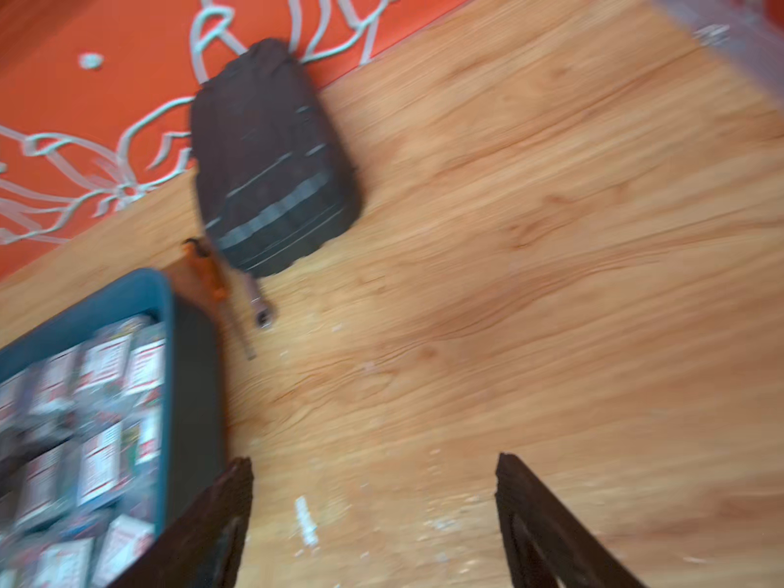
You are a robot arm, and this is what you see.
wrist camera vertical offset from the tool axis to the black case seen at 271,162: 5.1 cm up.
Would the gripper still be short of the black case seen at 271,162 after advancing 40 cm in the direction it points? No.
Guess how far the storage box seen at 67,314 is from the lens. Roughly 30.1 cm.
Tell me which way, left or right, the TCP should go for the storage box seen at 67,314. Left.
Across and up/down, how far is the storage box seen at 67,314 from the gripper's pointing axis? 28.4 cm left / 6.8 cm down.
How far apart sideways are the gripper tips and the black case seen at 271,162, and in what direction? 9.0 cm left.
